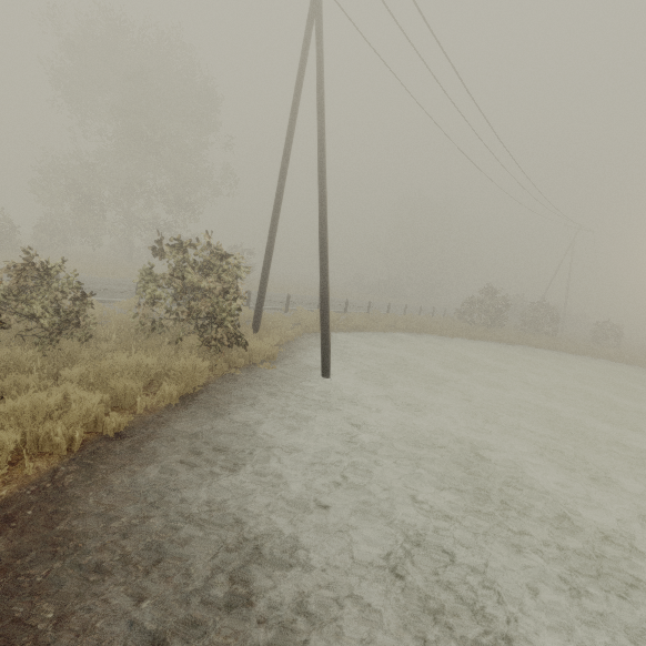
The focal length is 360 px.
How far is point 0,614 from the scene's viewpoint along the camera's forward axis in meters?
2.59

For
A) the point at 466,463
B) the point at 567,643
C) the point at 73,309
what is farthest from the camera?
the point at 73,309

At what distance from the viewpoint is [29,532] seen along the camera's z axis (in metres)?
3.31

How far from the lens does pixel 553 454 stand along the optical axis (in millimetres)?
7765

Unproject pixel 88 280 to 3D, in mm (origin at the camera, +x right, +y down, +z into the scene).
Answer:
(-11125, -2005, 16738)

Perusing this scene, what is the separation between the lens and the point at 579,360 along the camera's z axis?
2354 centimetres

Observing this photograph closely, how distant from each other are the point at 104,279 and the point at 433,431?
18094 mm

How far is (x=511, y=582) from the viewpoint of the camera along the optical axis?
13.0 ft

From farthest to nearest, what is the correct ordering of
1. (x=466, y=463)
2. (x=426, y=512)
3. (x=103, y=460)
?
(x=466, y=463), (x=426, y=512), (x=103, y=460)

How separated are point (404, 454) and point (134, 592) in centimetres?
461

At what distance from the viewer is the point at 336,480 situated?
17.0 feet

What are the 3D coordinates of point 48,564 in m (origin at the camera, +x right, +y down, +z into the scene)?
(-2.38, 2.10, 3.04)

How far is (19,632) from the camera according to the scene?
251 centimetres

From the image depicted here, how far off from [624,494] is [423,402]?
4228 millimetres

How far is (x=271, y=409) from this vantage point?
23.5 ft

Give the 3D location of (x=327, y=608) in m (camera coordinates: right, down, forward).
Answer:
(0.04, 2.58, 3.18)

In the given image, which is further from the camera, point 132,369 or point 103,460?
point 132,369

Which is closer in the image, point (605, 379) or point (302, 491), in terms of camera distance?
point (302, 491)

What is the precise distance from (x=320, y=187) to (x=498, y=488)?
27.1 feet

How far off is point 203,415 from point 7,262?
466 cm

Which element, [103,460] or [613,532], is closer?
[103,460]

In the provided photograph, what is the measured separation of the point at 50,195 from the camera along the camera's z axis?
28104 millimetres
